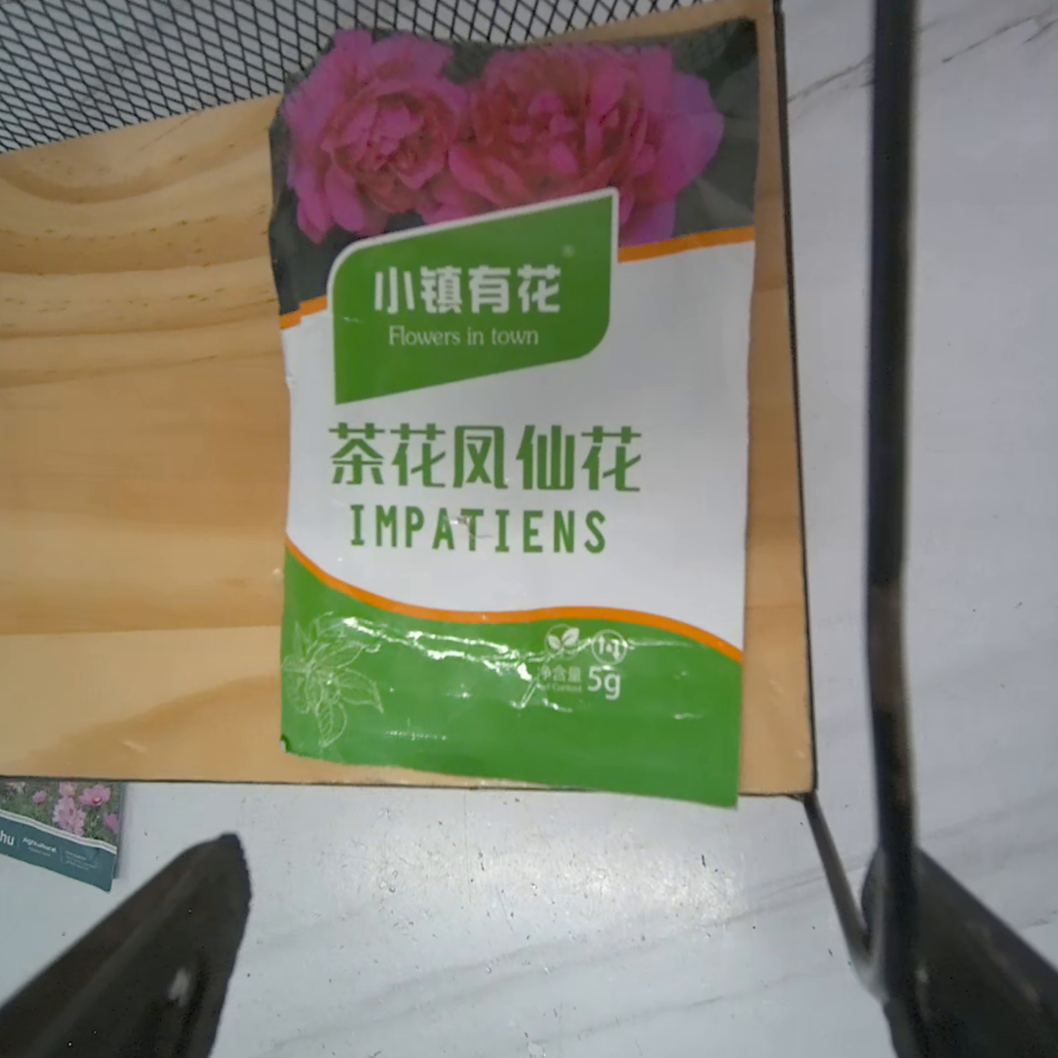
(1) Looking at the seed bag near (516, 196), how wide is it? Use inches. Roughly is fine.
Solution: ~4 inches
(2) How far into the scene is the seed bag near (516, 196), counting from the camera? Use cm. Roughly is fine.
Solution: ~14 centimetres
